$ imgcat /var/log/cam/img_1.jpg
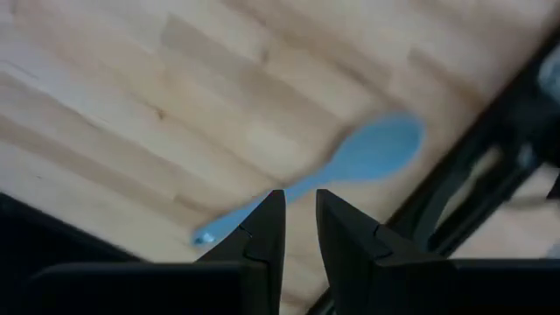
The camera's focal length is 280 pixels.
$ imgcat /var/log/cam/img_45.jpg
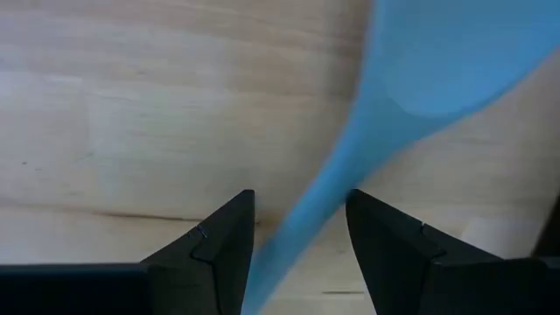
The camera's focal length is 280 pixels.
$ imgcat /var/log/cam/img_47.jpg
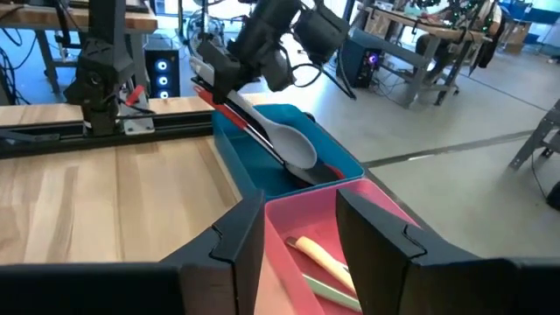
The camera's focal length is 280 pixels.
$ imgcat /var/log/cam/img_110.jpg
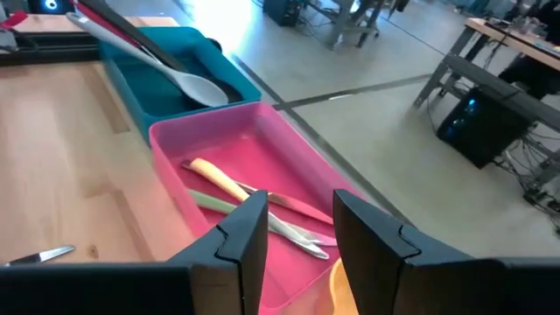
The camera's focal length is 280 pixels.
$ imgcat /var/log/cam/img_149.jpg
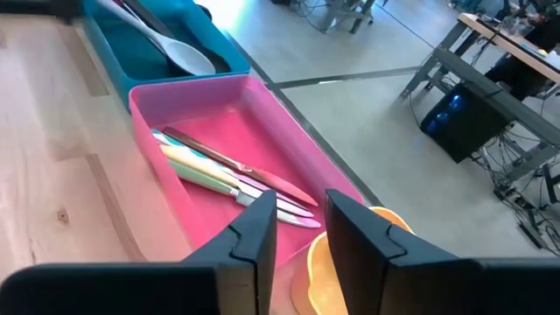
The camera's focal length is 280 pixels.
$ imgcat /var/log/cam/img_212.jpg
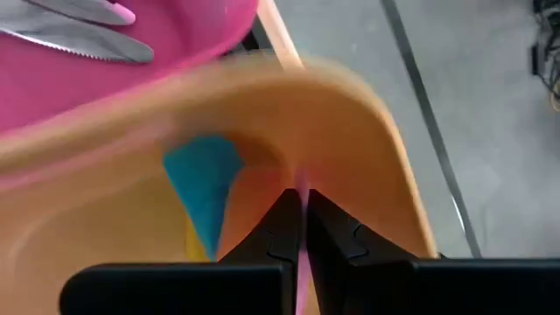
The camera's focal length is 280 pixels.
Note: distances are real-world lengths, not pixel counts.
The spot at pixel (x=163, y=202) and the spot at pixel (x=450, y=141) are 178.0 cm apart.
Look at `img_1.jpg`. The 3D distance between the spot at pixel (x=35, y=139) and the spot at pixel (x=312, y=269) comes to 34.1 cm.
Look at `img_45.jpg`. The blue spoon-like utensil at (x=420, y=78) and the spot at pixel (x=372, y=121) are 1.9 cm apart.
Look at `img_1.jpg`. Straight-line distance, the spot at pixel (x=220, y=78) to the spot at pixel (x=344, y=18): 12.5 cm.
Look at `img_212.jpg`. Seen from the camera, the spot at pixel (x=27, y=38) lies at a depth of 10.1 cm.
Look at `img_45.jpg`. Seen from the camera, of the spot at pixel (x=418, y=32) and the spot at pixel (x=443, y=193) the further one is the spot at pixel (x=443, y=193).
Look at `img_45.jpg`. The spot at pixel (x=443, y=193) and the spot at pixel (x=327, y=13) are 7.9 cm apart.
